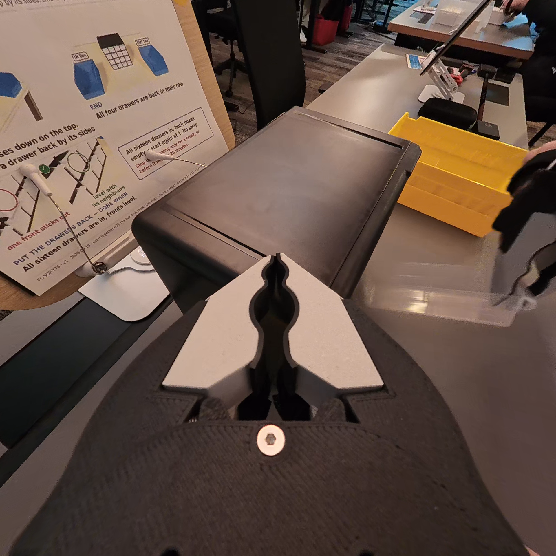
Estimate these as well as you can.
<question>Distance from camera to the grey table near [451, 376]: does it exceed 20 cm?</question>
<answer>yes</answer>
<question>how far is it the yellow bin near [451, 180] to the instruction sheet near [90, 126]
Use centimetres.</question>
<answer>roughly 55.7 cm</answer>
<question>Which is nearer in depth, the point at [284, 100] or the black cabinet near [283, 186]?</question>
<answer>The black cabinet near [283, 186] is nearer.</answer>
<question>Which is the more faraway one, the instruction sheet near [90, 126] or the point at [103, 502]?</question>
<answer>The more distant is the instruction sheet near [90, 126].</answer>
